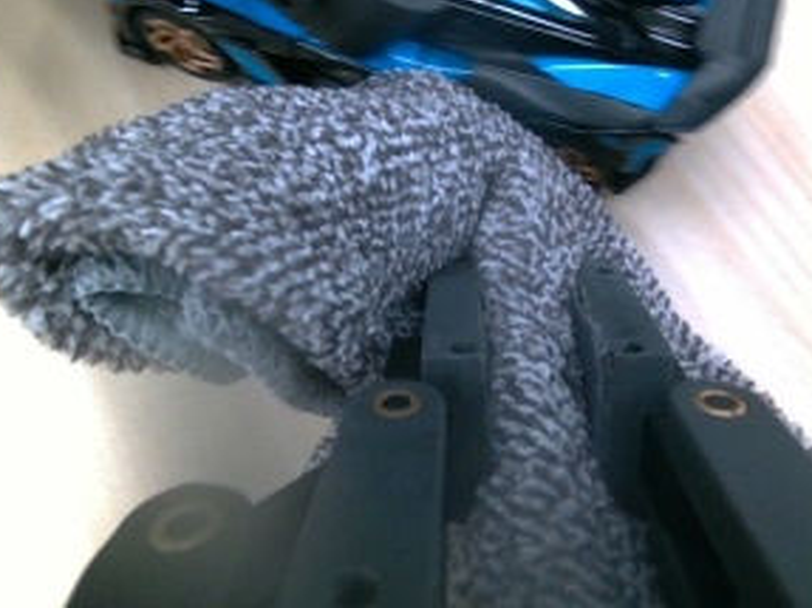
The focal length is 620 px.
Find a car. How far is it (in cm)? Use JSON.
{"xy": [533, 15], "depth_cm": 11.9}
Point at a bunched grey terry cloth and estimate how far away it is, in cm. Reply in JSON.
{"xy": [278, 227], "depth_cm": 6.5}
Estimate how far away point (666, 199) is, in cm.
13.9
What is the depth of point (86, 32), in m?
0.153
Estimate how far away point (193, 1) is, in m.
0.127
